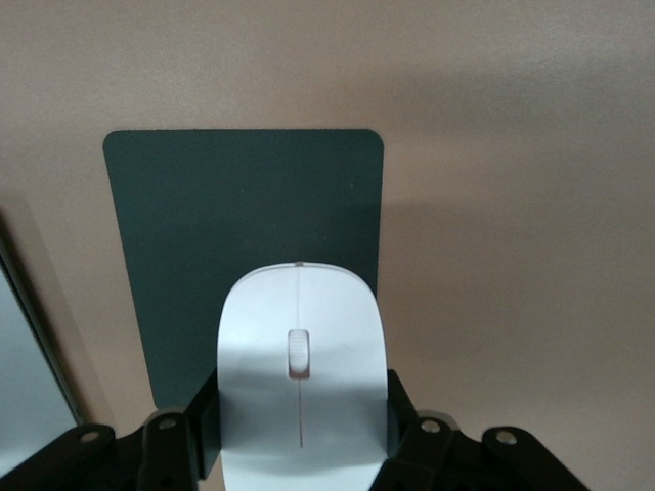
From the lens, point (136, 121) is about 225mm away.
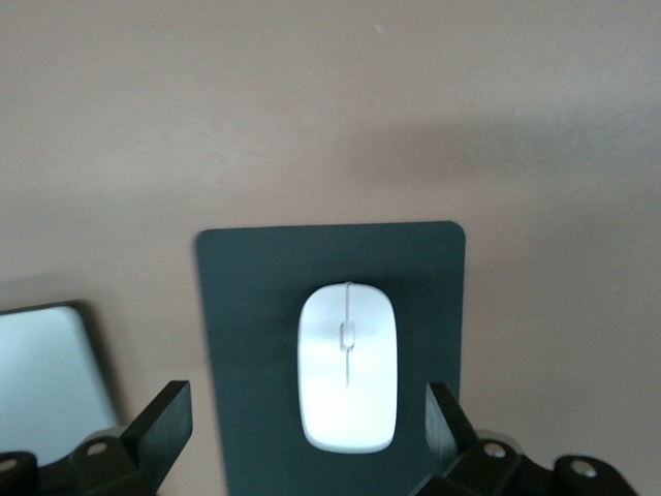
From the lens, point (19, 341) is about 257mm away.
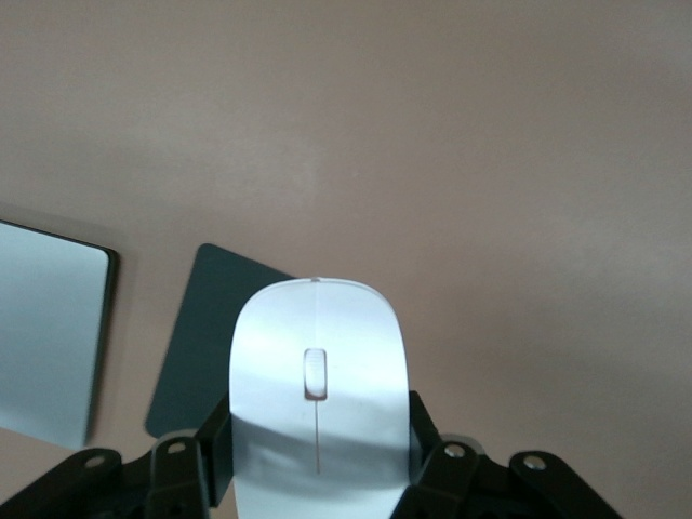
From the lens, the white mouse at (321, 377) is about 132mm away.
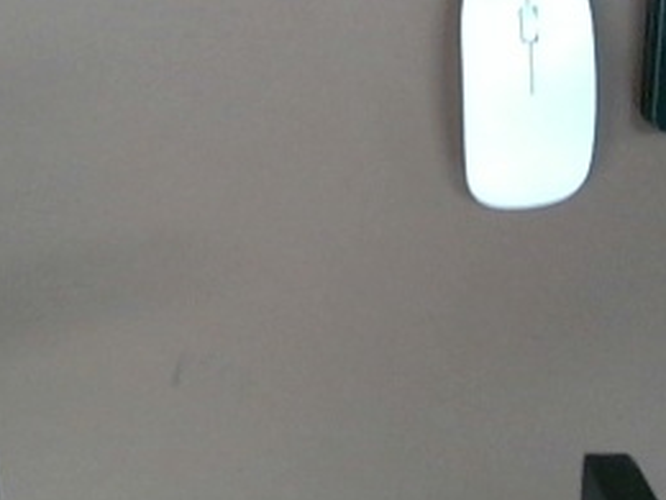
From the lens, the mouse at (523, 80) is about 412mm away.
